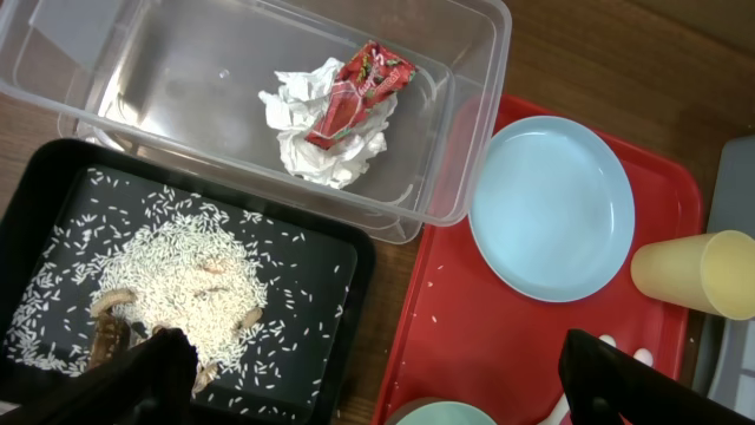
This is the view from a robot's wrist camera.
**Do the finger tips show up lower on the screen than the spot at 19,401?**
no

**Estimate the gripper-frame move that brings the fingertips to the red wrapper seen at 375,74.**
left 3 mm, then up 33 mm, then forward 294 mm

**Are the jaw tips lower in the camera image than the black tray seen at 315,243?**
yes

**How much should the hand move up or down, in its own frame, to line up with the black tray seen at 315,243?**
down 103 mm

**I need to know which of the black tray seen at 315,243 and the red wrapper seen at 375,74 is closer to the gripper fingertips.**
the black tray

